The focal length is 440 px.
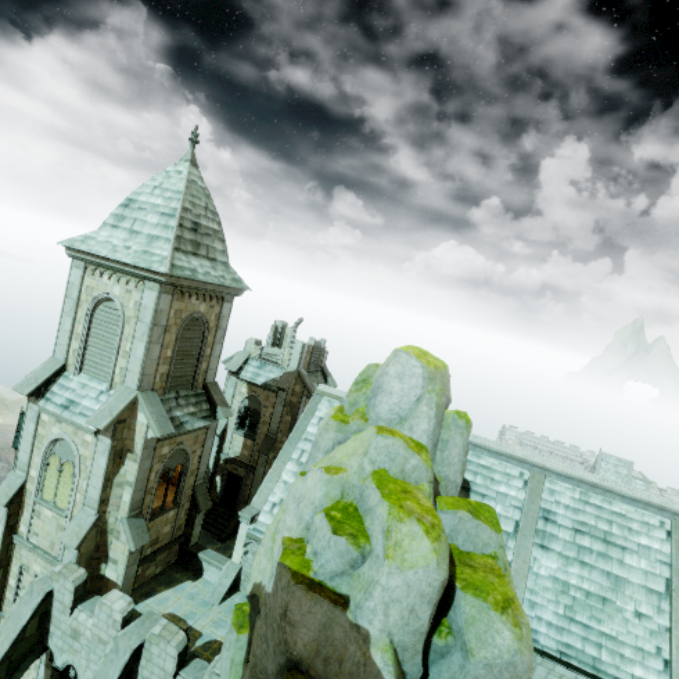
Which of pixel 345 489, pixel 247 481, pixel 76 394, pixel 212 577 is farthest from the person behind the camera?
pixel 247 481

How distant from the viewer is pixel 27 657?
53.0 feet

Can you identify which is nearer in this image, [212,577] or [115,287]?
[115,287]

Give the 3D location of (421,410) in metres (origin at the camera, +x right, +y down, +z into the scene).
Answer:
(2.51, 2.19, 13.47)

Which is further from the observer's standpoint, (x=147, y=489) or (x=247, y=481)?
(x=247, y=481)

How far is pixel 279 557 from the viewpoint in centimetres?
1077

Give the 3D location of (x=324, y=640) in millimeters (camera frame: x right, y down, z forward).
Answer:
(-303, 6300, 9225)

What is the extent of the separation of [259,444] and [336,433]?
62.7 ft

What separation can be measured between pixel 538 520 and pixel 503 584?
445 inches

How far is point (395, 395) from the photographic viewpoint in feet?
45.8

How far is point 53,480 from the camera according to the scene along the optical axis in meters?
21.5

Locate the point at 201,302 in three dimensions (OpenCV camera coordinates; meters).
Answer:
(-6.16, -1.61, 19.88)

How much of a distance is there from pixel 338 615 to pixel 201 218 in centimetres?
1654

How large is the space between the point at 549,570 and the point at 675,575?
490 cm

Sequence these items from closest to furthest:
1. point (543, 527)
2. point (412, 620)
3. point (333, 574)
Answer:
point (412, 620) < point (333, 574) < point (543, 527)

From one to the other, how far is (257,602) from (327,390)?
1417 cm

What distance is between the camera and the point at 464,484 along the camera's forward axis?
70.6 ft

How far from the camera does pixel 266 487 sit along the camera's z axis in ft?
72.9

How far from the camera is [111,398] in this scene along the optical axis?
57.5 feet

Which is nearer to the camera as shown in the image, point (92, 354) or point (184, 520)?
point (92, 354)

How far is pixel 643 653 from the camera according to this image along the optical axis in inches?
660

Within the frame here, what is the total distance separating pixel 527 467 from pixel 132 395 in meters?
18.3

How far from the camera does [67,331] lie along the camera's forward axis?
19112 millimetres
